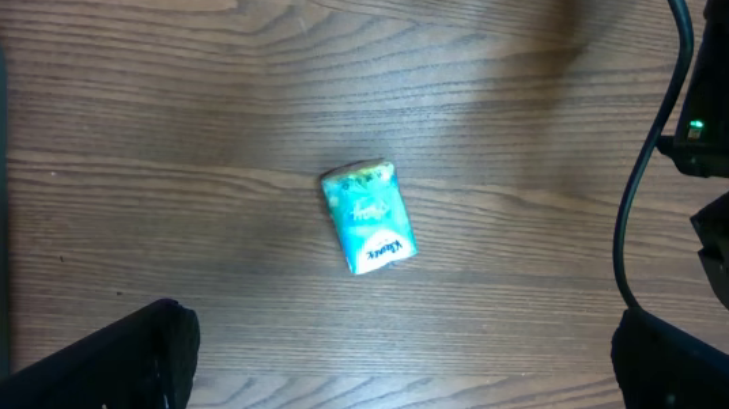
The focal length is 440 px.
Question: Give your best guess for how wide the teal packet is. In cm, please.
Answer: 5.1 cm.

